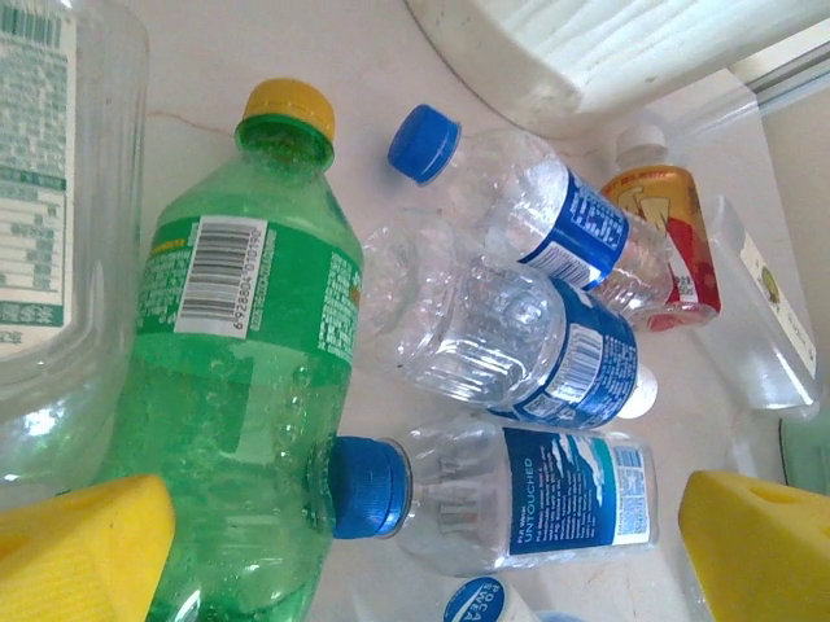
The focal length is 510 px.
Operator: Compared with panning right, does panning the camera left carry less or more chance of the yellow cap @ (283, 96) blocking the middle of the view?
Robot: more
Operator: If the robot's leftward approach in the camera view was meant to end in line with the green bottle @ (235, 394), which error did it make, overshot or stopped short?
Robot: stopped short
